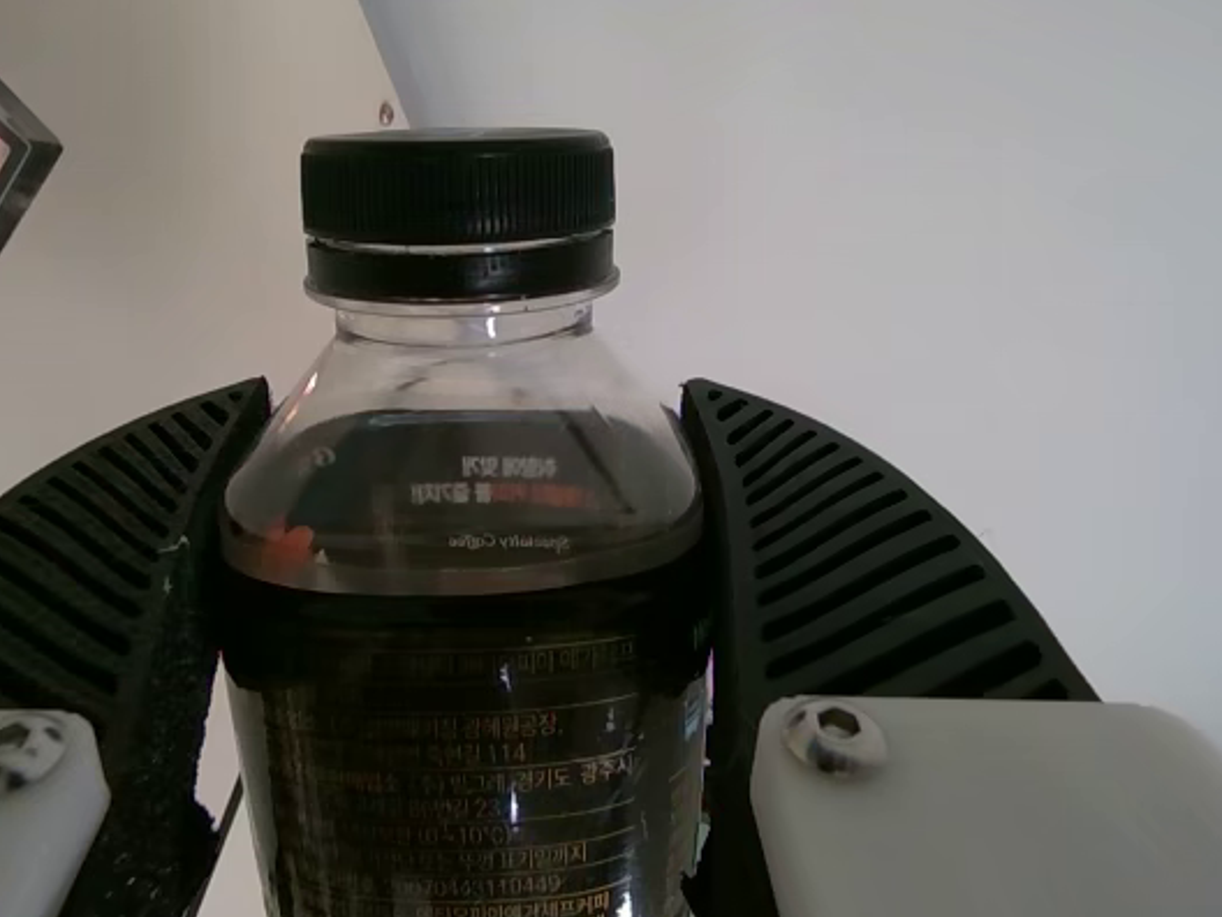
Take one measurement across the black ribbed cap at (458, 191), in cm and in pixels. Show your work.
True size ≈ 1.8 cm
Edge pixels: (458, 130), (458, 297)
Size in pixels = 297 − 130 = 167 px
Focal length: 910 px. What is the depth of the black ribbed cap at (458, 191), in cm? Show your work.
Distance from the camera = focal length × true size / size in pixels = 910 × 1.8 / 167 = 9.8 cm
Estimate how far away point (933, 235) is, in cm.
58.7
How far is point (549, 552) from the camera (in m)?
0.091
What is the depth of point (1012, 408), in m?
0.689
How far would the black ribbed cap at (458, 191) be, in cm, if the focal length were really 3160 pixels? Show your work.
Distance from the camera = focal length × true size / size in pixels = 3160 × 1.8 / 167 = 34.1 cm
